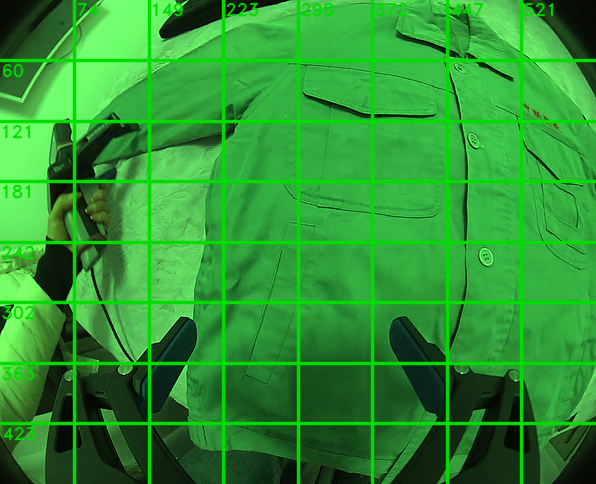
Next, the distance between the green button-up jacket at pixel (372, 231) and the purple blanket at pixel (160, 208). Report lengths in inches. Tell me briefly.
About 9.2 inches, straight-line.
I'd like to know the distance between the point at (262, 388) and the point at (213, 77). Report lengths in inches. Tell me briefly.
Looks like 13.9 inches.
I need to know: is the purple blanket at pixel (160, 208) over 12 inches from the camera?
No
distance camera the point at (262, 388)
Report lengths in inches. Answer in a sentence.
The depth is 6.2 inches.
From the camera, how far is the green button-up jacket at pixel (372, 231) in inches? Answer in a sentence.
It's about 6.1 inches away.
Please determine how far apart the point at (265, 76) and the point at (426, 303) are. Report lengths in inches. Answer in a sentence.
I get 10.4 inches.
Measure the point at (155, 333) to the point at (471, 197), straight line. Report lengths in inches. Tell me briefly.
Roughly 13.9 inches in a straight line.
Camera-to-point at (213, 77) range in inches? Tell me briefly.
Somewhere near 8.7 inches.
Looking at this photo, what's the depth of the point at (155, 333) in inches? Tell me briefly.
Looks like 9.1 inches.
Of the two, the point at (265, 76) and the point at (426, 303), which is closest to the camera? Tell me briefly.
The point at (426, 303), it seems.
